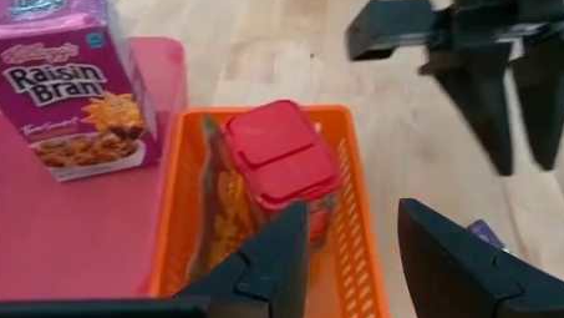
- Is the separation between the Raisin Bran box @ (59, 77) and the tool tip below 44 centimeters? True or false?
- True.
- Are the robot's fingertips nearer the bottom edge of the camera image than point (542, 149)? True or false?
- True.
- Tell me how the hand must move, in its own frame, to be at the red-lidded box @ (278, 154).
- 2.8 centimeters to the left, 2.2 centimeters down, 9.7 centimeters forward.
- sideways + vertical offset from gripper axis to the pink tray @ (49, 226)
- 18.4 centimeters to the left, 8.6 centimeters down.
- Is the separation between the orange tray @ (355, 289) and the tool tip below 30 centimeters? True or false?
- True.
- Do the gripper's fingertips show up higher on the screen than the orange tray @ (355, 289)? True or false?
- True.
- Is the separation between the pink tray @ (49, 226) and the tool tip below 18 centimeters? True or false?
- False.
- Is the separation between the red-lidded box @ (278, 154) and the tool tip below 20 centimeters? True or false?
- True.
